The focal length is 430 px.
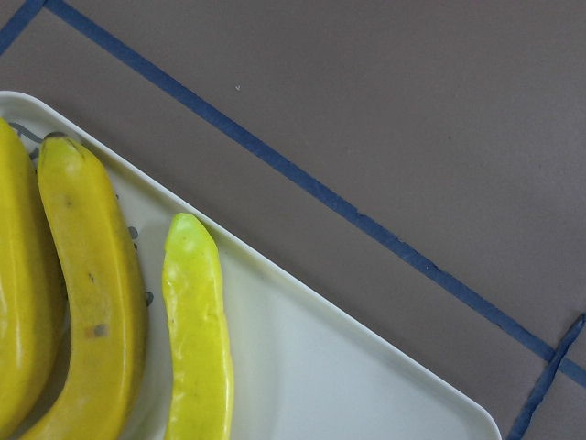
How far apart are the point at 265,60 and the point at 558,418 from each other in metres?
0.30

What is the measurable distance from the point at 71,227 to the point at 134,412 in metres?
0.11

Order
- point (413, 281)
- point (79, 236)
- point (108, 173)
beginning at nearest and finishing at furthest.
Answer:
point (79, 236) < point (108, 173) < point (413, 281)

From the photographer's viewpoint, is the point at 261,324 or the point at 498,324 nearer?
the point at 261,324

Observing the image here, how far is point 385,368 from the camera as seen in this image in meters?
0.26

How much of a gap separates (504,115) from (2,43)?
321 mm

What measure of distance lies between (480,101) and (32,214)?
283 millimetres

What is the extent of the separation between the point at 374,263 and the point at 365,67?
0.420 feet

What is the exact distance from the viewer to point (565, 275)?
0.939 feet

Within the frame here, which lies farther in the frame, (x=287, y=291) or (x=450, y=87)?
(x=450, y=87)

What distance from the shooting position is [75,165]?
8.65 inches

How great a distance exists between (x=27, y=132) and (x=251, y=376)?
0.20 metres

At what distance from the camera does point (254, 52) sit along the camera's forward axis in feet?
0.89

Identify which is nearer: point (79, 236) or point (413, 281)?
point (79, 236)

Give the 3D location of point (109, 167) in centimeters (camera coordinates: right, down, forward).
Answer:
(-10.8, -3.2, 25.1)

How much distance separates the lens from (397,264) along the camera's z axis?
0.892 ft

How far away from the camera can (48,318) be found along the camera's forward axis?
22.3cm

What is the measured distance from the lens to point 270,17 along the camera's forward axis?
27.4cm

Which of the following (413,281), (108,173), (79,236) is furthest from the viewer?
(413,281)

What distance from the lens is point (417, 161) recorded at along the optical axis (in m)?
0.28

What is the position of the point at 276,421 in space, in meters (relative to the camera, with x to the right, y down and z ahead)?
(-0.010, 0.118, 0.254)

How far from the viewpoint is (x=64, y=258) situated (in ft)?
0.70

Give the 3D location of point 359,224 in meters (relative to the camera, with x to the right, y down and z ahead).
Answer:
(0.042, 0.001, 0.271)
